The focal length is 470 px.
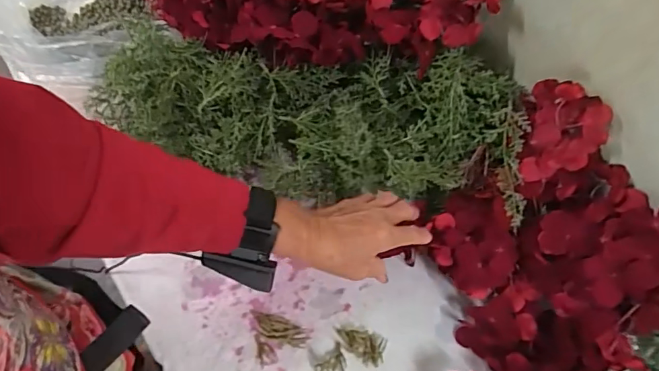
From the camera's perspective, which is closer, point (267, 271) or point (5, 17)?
point (267, 271)

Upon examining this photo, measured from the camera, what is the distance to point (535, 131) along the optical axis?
50.6 cm

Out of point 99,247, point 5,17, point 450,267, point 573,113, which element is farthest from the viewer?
point 5,17

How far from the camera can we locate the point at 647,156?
0.486 m

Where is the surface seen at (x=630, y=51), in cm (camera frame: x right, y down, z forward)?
(27.5, -12.2, 44.5)

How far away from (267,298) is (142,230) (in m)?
0.222

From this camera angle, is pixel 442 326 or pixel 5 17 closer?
pixel 442 326

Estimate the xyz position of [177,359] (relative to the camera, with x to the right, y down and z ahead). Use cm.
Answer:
(-17.4, 20.1, 52.1)

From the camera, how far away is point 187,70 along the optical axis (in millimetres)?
565

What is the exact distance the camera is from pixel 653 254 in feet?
1.469

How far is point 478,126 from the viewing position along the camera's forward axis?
0.538 meters

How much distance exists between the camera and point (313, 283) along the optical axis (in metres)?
0.566

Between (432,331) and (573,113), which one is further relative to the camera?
(432,331)

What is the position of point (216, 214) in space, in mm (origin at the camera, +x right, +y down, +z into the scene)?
(-94, 24, 383)

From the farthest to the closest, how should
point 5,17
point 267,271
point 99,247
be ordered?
1. point 5,17
2. point 267,271
3. point 99,247

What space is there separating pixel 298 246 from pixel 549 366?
11.39 inches

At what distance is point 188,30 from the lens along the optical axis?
583 millimetres

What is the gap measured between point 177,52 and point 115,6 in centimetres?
21.7

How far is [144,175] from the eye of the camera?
0.354 meters

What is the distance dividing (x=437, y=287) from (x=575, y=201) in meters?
0.181

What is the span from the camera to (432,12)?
0.557 m

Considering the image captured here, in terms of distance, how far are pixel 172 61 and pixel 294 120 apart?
176 mm

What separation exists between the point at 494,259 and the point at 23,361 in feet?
1.426
